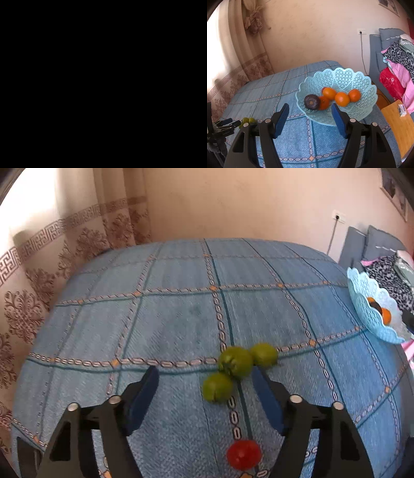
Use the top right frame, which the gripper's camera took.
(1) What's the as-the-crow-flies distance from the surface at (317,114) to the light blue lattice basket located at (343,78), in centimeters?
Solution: 16.4 centimeters.
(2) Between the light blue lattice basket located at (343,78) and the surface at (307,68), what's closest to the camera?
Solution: The light blue lattice basket located at (343,78).
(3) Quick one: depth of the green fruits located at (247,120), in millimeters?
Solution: 208 millimeters.
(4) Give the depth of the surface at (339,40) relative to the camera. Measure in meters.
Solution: 0.997 meters.
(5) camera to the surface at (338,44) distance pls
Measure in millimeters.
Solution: 1028 millimeters.
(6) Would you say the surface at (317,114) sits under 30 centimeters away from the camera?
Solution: Yes.
